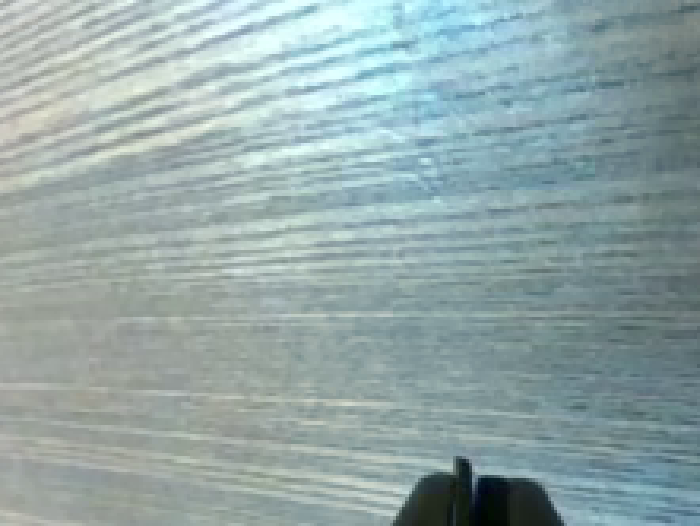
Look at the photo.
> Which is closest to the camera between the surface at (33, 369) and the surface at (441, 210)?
The surface at (441, 210).
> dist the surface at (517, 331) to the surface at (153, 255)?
~8.6 cm.
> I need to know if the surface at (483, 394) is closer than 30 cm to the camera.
Yep.
